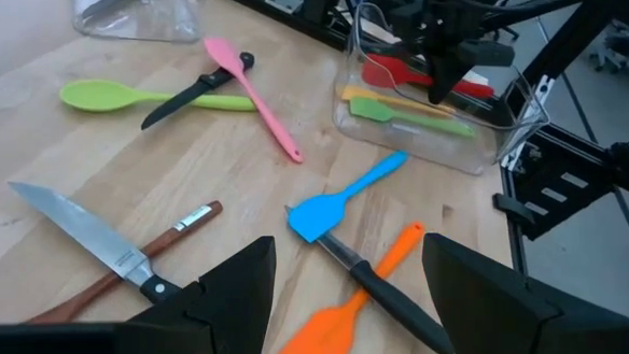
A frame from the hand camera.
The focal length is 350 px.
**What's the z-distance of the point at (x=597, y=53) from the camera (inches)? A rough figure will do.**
Its depth is about 167 in.

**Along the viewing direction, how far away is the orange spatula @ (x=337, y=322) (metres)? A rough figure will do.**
It's 0.27 m away.

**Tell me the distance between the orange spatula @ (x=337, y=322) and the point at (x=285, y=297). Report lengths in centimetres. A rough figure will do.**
Roughly 5 cm.

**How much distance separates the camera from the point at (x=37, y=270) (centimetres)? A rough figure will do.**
23 cm.

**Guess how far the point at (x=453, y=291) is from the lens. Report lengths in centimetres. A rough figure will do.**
That's 8 cm.

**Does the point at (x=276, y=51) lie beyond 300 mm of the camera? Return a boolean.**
true

